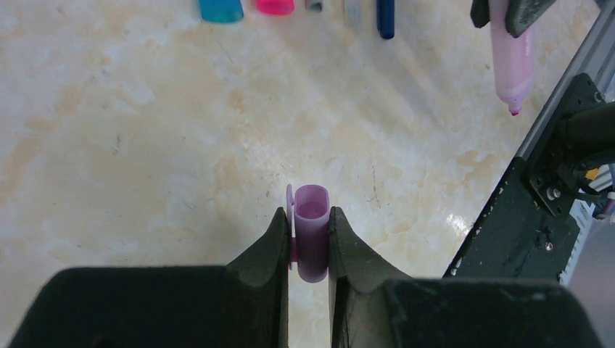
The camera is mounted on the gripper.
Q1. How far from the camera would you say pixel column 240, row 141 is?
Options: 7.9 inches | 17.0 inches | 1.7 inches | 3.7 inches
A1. 7.9 inches

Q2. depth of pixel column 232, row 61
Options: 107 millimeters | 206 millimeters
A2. 206 millimeters

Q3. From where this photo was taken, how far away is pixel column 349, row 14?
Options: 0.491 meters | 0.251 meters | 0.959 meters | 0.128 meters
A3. 0.251 meters

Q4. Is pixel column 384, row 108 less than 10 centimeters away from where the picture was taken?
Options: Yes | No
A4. No

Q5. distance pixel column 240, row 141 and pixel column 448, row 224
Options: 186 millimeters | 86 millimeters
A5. 186 millimeters

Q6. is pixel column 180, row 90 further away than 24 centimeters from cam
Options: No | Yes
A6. No

